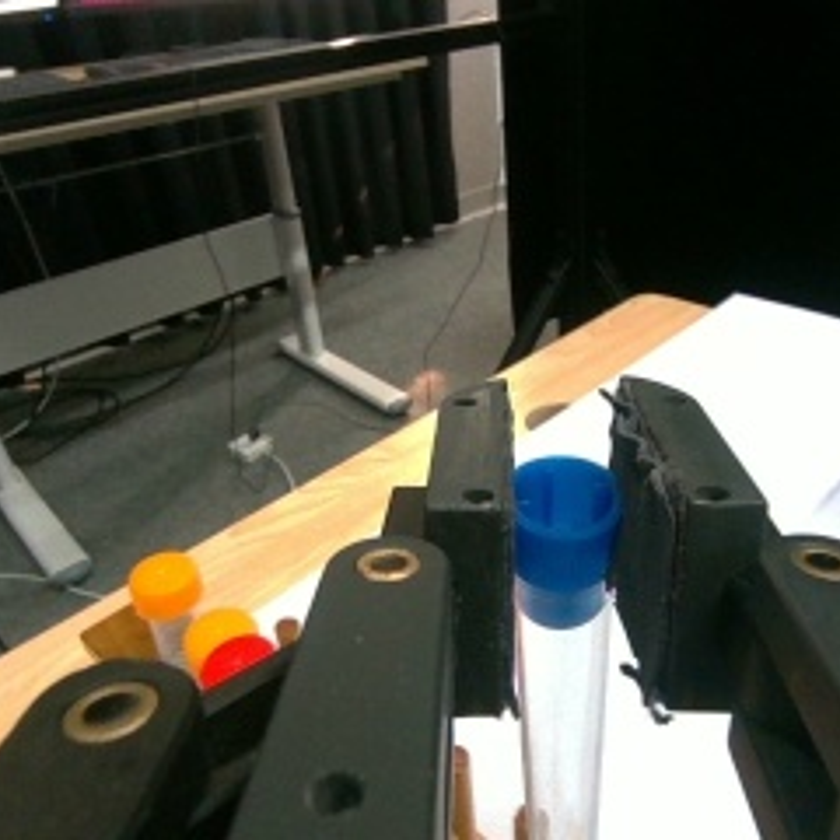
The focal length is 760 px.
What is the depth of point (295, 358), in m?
1.962
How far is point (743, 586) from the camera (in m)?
0.073
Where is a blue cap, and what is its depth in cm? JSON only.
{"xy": [565, 484], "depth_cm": 9.6}
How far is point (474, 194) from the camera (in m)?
2.871
